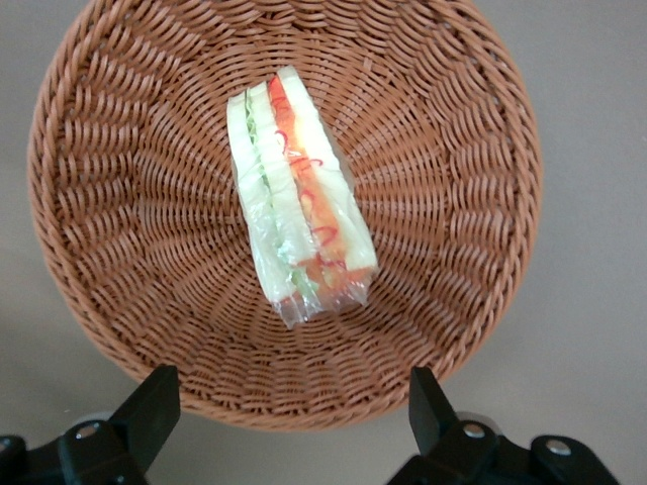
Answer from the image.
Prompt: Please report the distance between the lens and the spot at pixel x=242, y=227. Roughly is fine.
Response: Approximately 267 mm

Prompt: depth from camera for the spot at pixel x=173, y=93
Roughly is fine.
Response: Approximately 252 mm

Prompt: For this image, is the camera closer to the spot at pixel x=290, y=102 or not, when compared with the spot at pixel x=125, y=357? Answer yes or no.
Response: Yes

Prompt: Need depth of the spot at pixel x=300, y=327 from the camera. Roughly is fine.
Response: Approximately 285 mm

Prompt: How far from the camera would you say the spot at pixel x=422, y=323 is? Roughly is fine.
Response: Approximately 266 mm

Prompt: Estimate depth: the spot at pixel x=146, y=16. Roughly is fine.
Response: Approximately 211 mm

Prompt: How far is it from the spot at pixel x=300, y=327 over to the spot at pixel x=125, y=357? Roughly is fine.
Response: Approximately 115 mm

